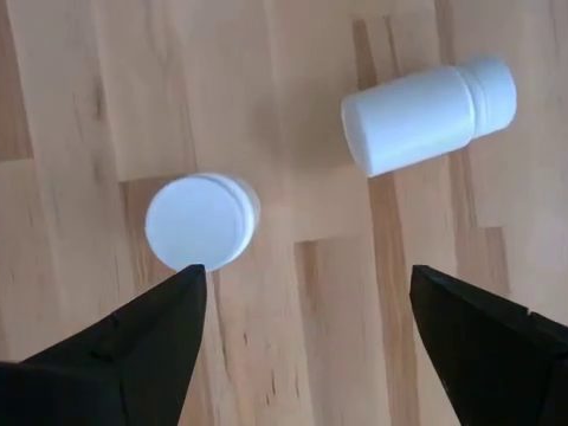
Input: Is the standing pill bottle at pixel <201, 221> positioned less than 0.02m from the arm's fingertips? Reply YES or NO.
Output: NO
